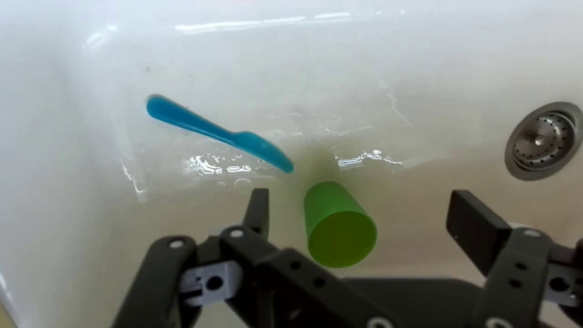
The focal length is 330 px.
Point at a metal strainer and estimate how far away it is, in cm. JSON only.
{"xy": [542, 140], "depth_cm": 43.5}
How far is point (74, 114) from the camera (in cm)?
32.0
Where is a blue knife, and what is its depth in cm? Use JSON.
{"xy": [221, 133], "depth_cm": 36.9}
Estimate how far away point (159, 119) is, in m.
0.35
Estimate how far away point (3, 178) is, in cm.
25.0
